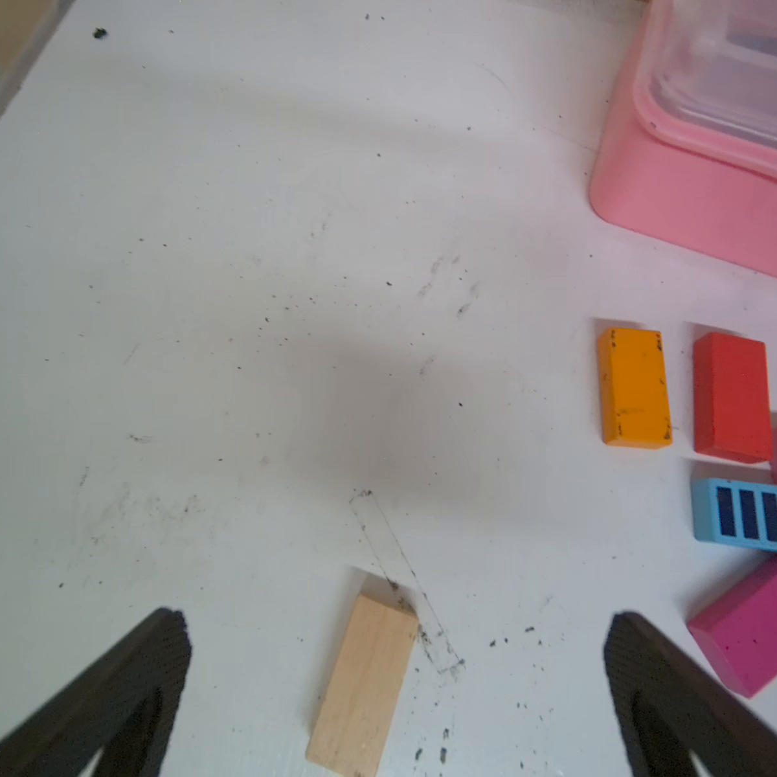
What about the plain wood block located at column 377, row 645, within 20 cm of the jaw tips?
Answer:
yes
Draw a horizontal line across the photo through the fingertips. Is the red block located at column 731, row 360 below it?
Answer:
No.
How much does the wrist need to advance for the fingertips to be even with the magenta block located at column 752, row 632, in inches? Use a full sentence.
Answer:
The approach-axis offset between the TCP and the magenta block located at column 752, row 632 is 2.3 in.
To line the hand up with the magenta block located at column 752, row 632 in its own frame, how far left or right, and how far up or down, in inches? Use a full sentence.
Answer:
In gripper coordinates, pointing the fingers straight at the magenta block located at column 752, row 632 calls for a shift of 6.0 in right and 3.3 in down.
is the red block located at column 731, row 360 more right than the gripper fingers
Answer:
yes
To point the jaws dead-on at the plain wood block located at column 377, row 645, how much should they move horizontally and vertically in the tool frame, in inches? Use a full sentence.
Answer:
Aligning the claw with the plain wood block located at column 377, row 645 in the gripper's own frame takes 0.4 in left and 3.4 in down.
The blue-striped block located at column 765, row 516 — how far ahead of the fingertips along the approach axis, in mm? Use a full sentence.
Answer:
Measured along the approach axis, the fingertips are short of the blue-striped block located at column 765, row 516 by 92 mm.
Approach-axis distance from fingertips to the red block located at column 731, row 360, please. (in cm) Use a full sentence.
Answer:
The gripper's remaining advance to be level with the red block located at column 731, row 360 is 14.3 cm.
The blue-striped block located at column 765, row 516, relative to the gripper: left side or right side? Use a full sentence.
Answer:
Horizontally, the blue-striped block located at column 765, row 516 is offset from the gripper to the right.
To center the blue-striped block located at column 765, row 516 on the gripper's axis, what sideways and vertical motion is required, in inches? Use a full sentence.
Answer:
The in-plane displacement from the gripper axis to the blue-striped block located at column 765, row 516 amounts to 6.7 in right and 2.1 in down.
